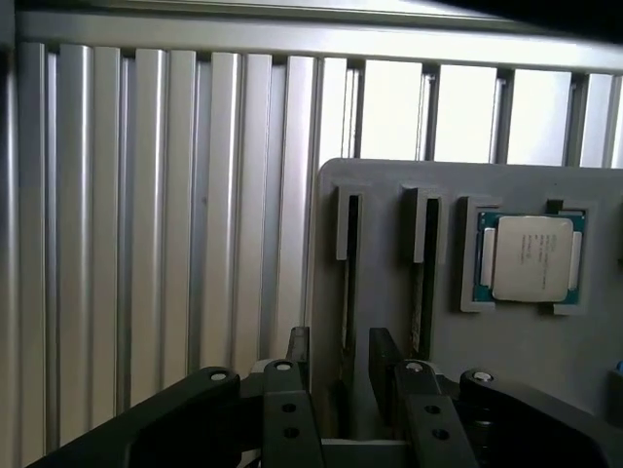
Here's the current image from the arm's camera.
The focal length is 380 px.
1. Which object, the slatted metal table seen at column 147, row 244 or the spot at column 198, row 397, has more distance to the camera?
slatted metal table seen at column 147, row 244
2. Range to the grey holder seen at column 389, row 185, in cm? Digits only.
19.9
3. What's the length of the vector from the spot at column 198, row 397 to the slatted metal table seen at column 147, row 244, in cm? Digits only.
13.8
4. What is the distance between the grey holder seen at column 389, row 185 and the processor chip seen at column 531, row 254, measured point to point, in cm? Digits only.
7.7
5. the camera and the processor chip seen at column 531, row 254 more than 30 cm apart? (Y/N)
N
